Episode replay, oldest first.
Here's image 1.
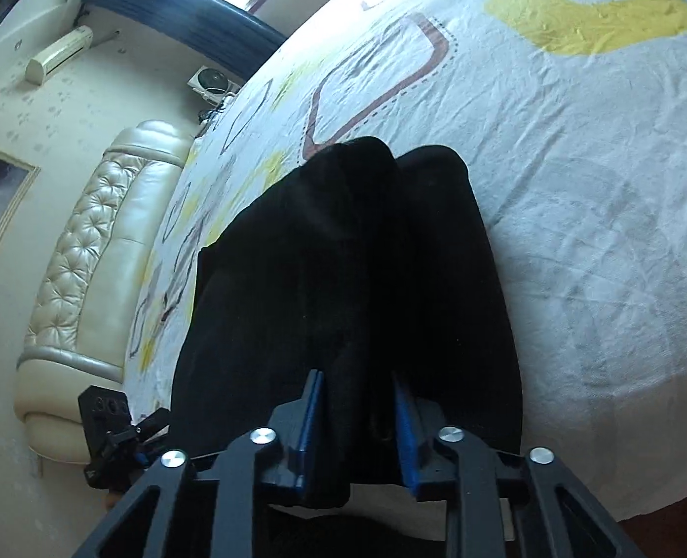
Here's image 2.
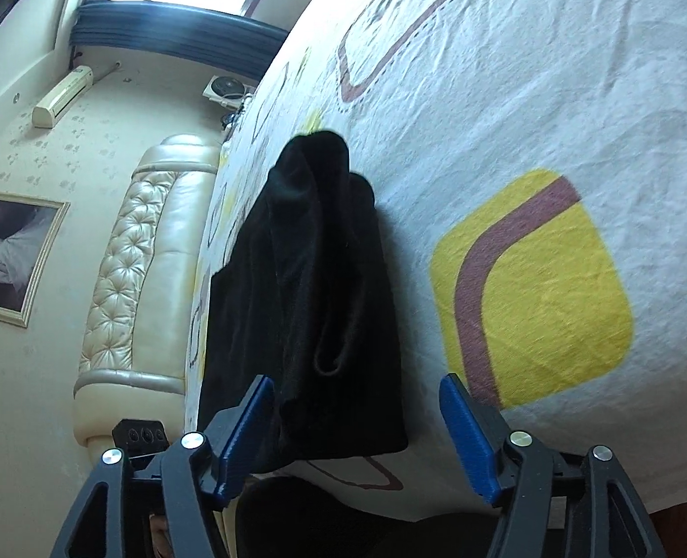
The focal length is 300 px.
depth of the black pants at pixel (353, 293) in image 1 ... 11.8 centimetres
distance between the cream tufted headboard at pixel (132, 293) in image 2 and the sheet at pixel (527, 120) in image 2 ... 150.3 centimetres
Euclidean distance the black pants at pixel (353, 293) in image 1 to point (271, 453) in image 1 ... 6.8 centimetres
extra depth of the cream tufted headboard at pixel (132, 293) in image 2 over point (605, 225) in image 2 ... 108.6 centimetres
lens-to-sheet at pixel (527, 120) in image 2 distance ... 10.2 centimetres
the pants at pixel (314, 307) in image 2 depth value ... 13.6 centimetres
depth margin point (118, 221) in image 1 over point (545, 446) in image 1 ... 112.5 centimetres
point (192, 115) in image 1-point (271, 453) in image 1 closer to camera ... point (271, 453) in image 1
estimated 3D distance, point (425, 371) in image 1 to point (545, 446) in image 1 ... 6.3 centimetres
